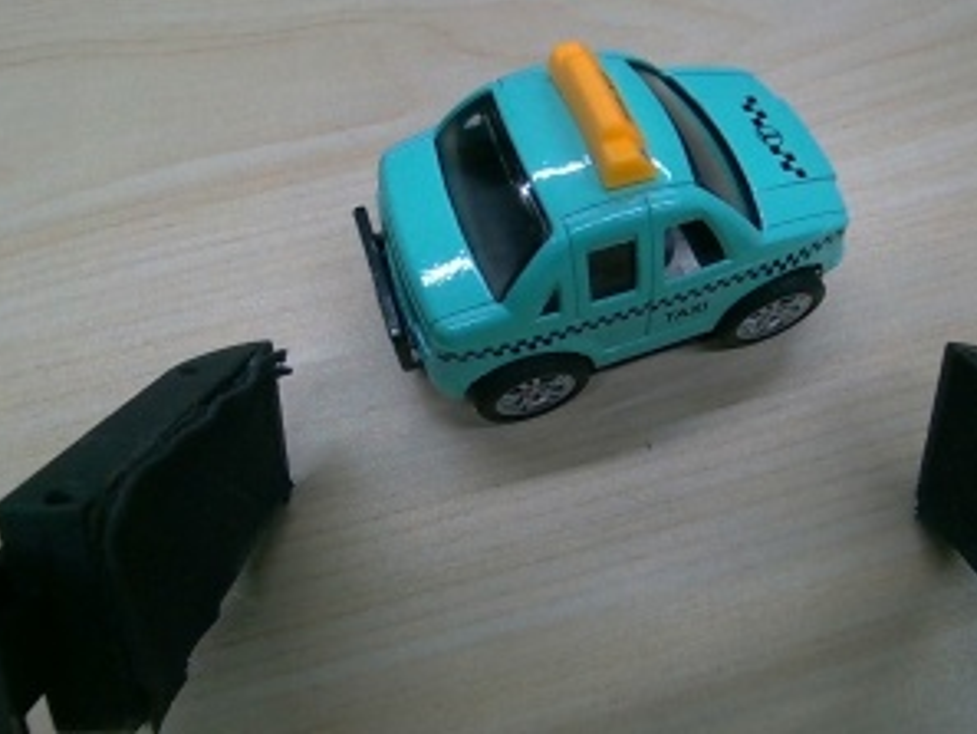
the small turquoise toy taxi at [610, 225] width across: 4.1 cm
approx. length of the small turquoise toy taxi at [610, 225]: 6.5 cm
